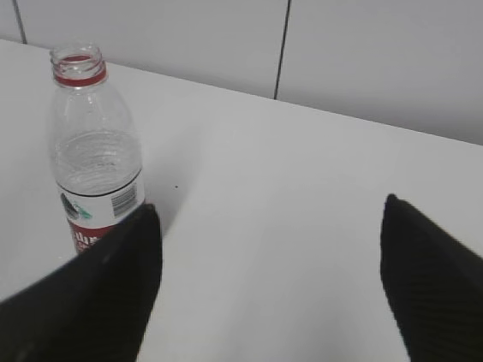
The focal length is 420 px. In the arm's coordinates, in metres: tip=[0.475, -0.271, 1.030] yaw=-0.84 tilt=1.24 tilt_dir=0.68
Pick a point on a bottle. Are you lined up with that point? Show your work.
Bottle: pixel (94, 147)
Where the gripper would land if it went straight down: below the image
Error right in the image ≈ -0.097 m
Error up in the image ≈ 0.131 m
Image right, in the arm's axes = (cos(yaw), sin(yaw)) = (cos(-0.84), sin(-0.84)) = (0.667, -0.745)
Image up, in the arm's axes = (-sin(yaw), cos(yaw)) = (0.745, 0.667)
Move = error right × image right + error up × image up = -0.097 × (0.667, -0.745) + 0.131 × (0.745, 0.667) = (0.033, 0.160) m
Target = tip + move = (0.475, -0.271) + (0.033, 0.160) = (0.508, -0.111) m
Distance to move = √(0.033² + 0.160²) = 0.163 m
Lined up (within 0.02 m)? 0.163 ≥ 0.02, so no
